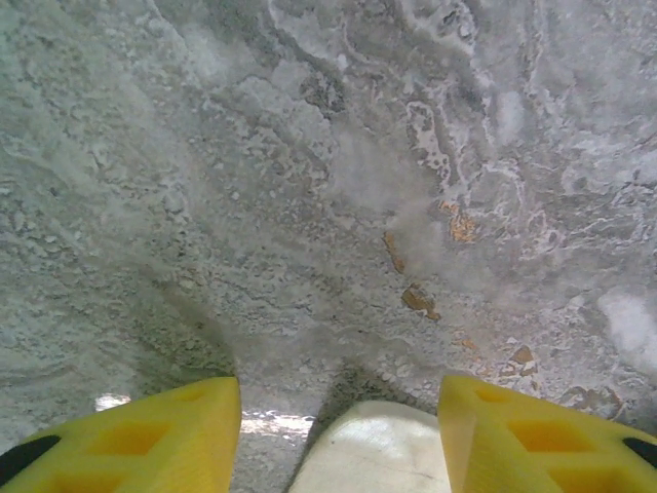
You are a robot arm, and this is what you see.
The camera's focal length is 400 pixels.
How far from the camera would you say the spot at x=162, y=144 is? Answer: I'd say 3.0 in.
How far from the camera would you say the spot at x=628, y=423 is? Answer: I'd say 4.6 in.
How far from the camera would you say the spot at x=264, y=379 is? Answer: I'd say 3.7 in.
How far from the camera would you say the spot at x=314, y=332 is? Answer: I'd say 3.6 in.
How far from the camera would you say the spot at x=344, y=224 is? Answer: I'd say 3.4 in.
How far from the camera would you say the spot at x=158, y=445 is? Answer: I'd say 2.5 in.
